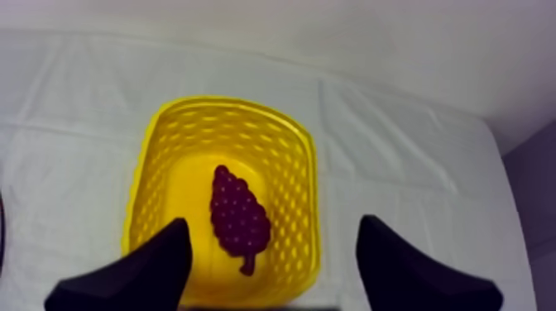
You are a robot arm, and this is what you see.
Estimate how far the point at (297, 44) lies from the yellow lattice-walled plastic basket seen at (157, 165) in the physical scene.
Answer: 309 mm
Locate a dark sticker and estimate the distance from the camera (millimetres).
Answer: can't see any dark sticker
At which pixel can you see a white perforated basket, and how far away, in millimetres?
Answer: white perforated basket not found
